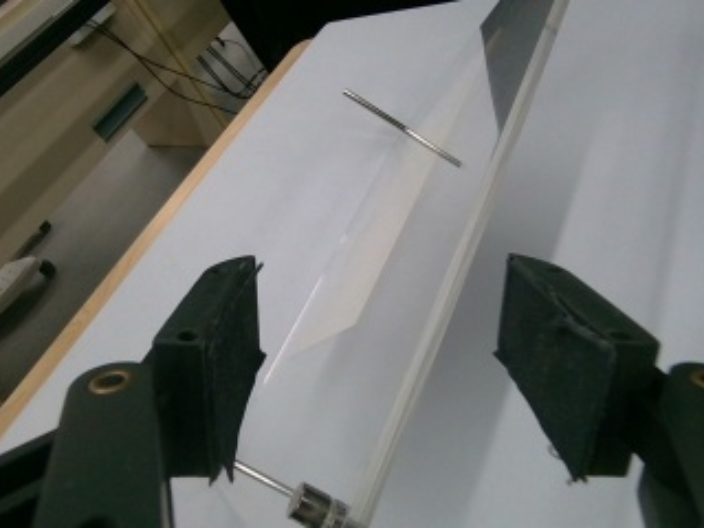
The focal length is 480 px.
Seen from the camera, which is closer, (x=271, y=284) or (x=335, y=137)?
(x=271, y=284)

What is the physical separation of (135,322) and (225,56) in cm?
172.9

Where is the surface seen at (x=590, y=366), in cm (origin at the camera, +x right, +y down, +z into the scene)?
(3.6, 1.5, 7.3)

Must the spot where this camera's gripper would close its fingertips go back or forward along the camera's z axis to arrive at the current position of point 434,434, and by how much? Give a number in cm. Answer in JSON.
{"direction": "forward", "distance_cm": 15.6}

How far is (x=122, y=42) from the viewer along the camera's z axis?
139.1 centimetres

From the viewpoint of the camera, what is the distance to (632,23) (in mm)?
413

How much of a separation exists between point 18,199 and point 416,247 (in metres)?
1.322

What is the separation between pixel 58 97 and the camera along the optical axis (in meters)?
1.281

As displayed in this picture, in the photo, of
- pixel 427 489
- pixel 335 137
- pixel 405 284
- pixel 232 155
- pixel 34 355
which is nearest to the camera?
pixel 427 489

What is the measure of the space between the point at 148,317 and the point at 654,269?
387 millimetres

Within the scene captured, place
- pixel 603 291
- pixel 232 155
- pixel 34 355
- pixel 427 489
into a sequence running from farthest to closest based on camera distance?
pixel 34 355 > pixel 232 155 > pixel 603 291 > pixel 427 489

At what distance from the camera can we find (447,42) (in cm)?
50.7

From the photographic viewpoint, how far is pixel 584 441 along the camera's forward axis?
0.075 metres

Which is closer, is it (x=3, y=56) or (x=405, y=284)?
(x=405, y=284)

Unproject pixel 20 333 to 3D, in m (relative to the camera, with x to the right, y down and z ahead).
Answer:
(-1.136, 0.238, 1.576)

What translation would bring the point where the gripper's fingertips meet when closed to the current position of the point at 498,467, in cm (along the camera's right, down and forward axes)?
(7.1, 9.7, 13.5)

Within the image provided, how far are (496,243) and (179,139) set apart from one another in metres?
1.840

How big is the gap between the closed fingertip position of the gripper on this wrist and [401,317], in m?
0.214

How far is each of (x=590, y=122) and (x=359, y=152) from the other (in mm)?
192

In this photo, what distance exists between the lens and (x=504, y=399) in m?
0.268

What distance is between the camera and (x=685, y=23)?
38.8cm

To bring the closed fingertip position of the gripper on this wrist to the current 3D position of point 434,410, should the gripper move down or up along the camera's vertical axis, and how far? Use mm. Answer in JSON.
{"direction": "down", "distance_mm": 77}

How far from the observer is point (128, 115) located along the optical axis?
57.64 inches

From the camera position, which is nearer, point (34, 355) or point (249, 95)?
point (34, 355)

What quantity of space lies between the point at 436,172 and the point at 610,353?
33.9 centimetres

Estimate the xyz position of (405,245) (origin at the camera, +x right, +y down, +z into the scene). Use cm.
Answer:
(4.0, -1.4, 36.1)

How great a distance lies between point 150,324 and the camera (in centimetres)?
41.7
